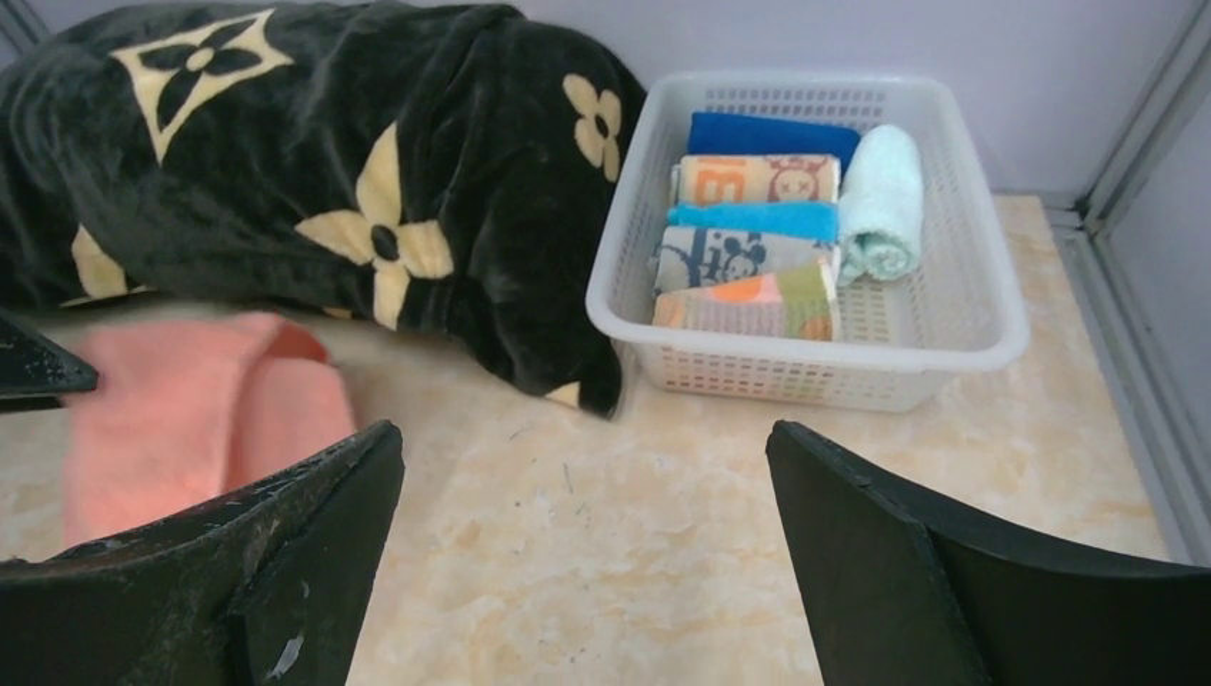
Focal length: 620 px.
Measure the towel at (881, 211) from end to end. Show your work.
Actual size ≈ 13.2 cm
Opposite edges: (881, 126), (881, 279)
Size in pixels = 279 - 126 = 153 px
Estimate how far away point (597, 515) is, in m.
0.42
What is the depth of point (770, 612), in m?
0.36
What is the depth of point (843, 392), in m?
0.42
